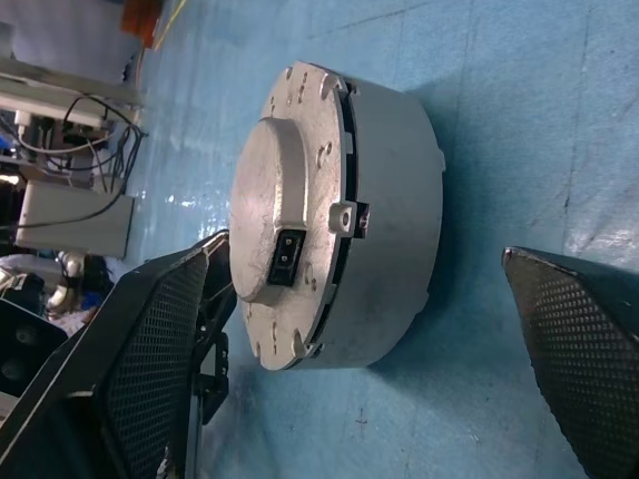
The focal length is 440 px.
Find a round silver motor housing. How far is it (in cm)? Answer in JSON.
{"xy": [335, 222], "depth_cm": 9.5}
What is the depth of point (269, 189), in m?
0.110
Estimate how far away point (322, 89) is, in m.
0.107
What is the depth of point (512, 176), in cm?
11.0
